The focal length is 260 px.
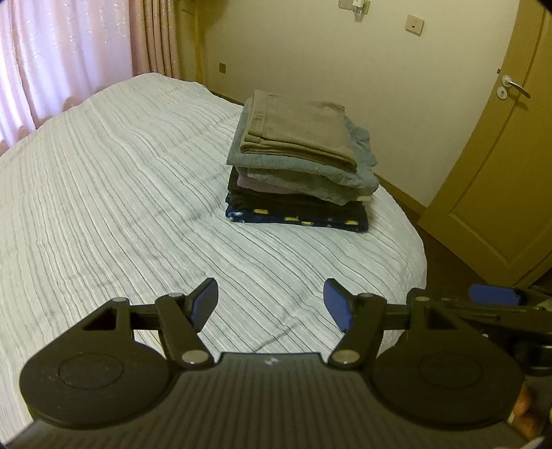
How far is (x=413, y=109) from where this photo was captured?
109.0cm

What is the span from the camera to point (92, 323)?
7.0 centimetres

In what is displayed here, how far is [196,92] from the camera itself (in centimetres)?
97.0

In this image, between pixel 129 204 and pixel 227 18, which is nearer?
pixel 129 204

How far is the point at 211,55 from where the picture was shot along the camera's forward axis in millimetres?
1746

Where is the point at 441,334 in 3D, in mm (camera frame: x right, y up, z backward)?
(52, -34, -61)

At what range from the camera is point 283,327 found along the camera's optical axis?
0.418 m

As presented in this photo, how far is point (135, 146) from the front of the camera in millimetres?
706

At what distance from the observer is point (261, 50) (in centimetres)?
146.7

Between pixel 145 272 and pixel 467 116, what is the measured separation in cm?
142.6

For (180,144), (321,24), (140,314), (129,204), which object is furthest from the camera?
(321,24)

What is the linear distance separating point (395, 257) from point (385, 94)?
3.421ft

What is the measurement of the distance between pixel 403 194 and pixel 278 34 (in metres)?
1.289

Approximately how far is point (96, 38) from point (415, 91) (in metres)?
1.939

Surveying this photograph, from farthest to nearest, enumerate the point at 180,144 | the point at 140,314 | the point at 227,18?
the point at 227,18
the point at 180,144
the point at 140,314

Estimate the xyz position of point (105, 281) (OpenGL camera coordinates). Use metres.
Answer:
(-0.354, -0.124, -0.447)

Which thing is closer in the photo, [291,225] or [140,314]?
[140,314]

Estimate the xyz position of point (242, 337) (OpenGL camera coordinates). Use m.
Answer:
(-0.052, -0.195, -0.402)

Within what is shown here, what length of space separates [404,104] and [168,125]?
1.139m

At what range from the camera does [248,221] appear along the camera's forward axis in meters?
0.556

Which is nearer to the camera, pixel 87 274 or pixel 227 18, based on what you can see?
pixel 87 274

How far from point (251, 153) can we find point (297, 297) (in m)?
0.269

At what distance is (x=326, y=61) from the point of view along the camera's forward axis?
1252mm
